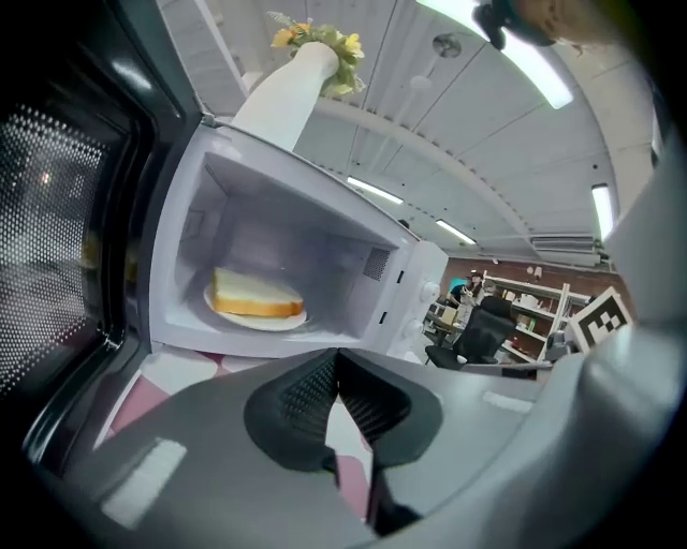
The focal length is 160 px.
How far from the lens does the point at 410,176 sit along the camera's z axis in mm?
2684

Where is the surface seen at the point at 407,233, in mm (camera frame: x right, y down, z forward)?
(112, -60, 252)

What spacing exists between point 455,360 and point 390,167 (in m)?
3.14

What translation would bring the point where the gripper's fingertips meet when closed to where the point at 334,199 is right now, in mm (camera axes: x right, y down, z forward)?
(-14, -133, 67)

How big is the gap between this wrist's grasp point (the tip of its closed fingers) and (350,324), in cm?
18.9

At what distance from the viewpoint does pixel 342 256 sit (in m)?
0.37

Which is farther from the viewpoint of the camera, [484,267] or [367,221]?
[484,267]

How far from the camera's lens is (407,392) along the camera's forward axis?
0.05 meters

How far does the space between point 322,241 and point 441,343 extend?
5.435ft

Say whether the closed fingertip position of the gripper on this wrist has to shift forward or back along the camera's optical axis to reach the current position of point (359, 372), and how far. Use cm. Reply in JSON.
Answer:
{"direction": "back", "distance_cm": 3.2}

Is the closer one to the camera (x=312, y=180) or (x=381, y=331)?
(x=312, y=180)

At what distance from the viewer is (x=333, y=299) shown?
35.9 centimetres

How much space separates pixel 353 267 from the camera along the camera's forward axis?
0.33 m

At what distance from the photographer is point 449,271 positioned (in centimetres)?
430.5

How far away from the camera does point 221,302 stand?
15.0 cm

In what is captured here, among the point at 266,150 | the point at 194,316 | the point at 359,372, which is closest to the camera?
the point at 359,372

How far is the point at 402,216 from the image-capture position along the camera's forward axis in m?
4.59

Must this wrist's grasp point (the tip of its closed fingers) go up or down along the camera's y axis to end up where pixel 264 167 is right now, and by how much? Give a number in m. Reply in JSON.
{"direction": "up", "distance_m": 0.151}

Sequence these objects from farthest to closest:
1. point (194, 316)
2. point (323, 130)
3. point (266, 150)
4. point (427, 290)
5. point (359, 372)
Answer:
point (323, 130) → point (427, 290) → point (194, 316) → point (266, 150) → point (359, 372)

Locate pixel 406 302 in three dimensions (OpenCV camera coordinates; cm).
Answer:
(11.4, 5.7, 26.2)

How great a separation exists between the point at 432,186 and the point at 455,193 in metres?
0.47

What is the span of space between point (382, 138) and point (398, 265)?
2.71 m

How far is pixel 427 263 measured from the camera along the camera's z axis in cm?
25.5

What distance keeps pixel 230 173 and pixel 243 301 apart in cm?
15.3

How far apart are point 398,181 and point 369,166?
2.268 ft

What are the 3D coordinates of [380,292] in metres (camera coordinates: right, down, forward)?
(0.068, 0.038, 0.263)
